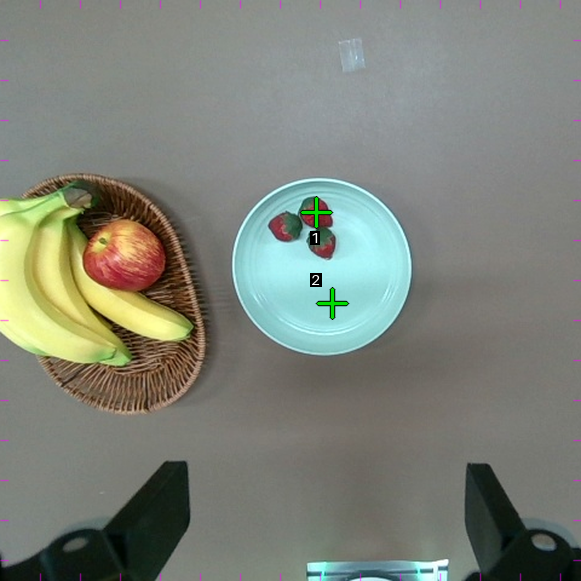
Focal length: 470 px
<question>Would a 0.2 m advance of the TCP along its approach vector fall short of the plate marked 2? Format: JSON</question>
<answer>{"answer": true}</answer>
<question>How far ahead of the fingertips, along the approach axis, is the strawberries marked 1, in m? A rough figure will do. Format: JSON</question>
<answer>{"answer_m": 0.35}</answer>
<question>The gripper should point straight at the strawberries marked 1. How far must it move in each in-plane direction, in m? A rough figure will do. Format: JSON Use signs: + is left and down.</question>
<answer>{"left_m": 0.03, "down_m": -0.12}</answer>
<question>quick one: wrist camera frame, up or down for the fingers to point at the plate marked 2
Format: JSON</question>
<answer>{"answer": "up"}</answer>
